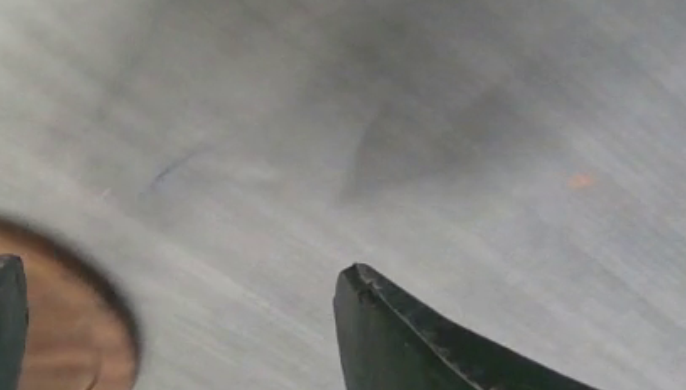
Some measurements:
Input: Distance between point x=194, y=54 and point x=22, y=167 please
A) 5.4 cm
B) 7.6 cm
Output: A
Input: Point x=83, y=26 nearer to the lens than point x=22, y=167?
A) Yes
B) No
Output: A
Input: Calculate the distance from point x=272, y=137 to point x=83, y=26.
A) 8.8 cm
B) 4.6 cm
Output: B
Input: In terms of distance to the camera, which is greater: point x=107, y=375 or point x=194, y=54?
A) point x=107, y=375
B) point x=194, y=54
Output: A
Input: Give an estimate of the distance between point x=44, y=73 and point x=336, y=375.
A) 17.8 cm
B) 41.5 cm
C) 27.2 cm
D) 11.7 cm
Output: D
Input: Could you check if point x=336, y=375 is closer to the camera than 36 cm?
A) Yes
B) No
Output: A
